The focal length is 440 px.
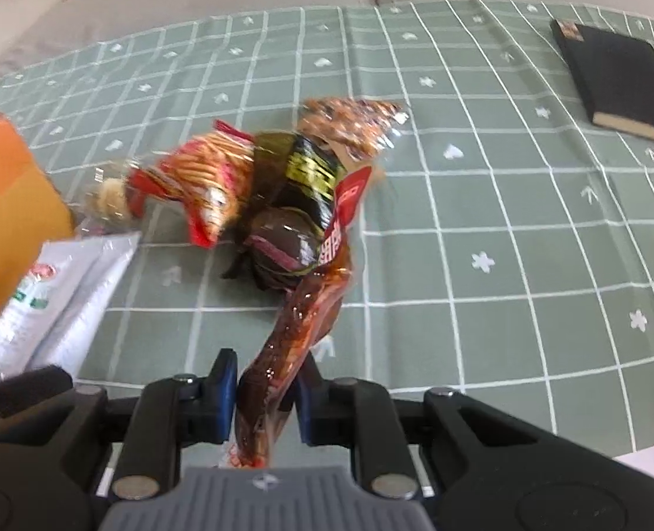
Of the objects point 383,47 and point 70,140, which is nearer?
point 70,140

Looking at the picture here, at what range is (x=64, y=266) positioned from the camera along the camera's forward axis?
0.171m

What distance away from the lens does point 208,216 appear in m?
0.238

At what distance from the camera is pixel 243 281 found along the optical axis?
254 mm

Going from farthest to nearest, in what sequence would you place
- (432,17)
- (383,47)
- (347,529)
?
(432,17), (383,47), (347,529)

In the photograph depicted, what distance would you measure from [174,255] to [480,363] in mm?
194

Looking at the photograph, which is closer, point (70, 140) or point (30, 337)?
point (30, 337)

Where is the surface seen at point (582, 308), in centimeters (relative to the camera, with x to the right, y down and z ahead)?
(14.8, 2.5, 22.3)

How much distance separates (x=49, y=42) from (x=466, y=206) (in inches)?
27.68

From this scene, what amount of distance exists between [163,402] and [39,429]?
1.04 inches

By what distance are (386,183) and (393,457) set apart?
0.791ft

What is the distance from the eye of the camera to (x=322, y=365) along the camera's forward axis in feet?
0.723

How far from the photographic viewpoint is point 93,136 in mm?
371

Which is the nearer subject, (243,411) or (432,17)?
(243,411)

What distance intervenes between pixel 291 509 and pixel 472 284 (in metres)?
0.207

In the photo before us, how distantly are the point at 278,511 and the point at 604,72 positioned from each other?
1.510ft

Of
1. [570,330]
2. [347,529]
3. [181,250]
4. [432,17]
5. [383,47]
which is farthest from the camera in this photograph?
[432,17]

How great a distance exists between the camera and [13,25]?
27.09 inches

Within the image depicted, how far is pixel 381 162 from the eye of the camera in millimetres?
303

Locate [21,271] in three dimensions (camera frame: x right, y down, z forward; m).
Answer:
(-0.203, 0.005, 0.245)

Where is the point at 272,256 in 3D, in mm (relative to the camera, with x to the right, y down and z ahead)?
(-28, -5, 230)

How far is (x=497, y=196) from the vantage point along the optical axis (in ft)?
0.906

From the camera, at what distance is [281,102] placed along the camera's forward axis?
36.0 centimetres
